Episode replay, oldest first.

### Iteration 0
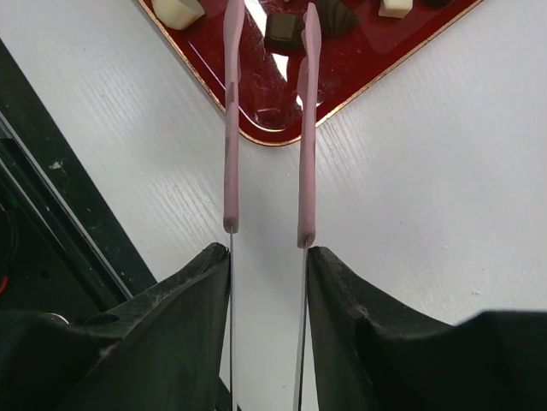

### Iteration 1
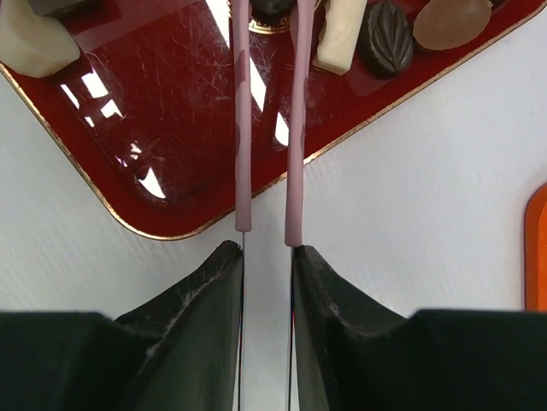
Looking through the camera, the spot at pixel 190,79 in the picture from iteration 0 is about 23.0 centimeters away.
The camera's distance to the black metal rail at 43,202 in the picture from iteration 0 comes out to 24.3 centimeters.
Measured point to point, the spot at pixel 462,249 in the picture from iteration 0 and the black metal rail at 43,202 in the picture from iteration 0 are 28.9 centimeters apart.
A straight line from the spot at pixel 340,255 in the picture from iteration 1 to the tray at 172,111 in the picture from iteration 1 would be 11.5 centimeters long.
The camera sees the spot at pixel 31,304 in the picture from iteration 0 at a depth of 24.7 centimeters.
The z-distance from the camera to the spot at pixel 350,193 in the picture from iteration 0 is 24.8 centimeters.
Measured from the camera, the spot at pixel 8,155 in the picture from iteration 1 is 17.2 centimeters away.
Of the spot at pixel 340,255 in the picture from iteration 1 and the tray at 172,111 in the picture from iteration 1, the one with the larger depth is the spot at pixel 340,255 in the picture from iteration 1.
